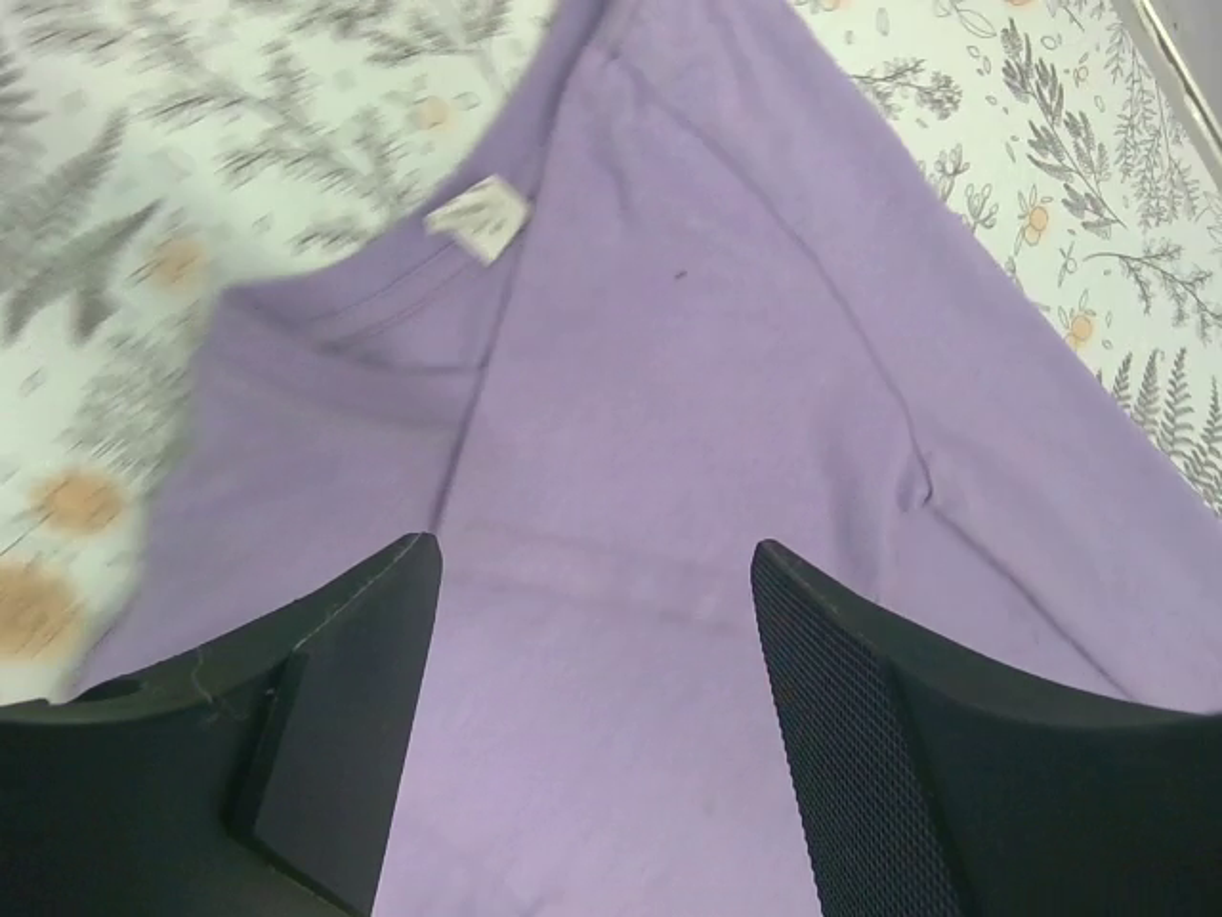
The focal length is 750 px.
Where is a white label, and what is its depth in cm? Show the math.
Location: (485, 218)
Endpoints: (458, 241), (505, 183)
Apparent size = √((505 - 458)² + (241 - 183)²) = 75 px
Real size ≈ 2.6 cm
Depth = focal length × real size / apparent size = 750 × 2.6 / 75 = 26.0 cm
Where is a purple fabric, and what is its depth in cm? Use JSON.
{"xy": [739, 335], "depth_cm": 29.7}
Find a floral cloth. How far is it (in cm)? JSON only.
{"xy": [205, 144], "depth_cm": 23.2}
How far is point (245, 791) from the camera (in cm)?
7.1
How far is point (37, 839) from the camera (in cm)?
5.0
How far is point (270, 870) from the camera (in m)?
0.08
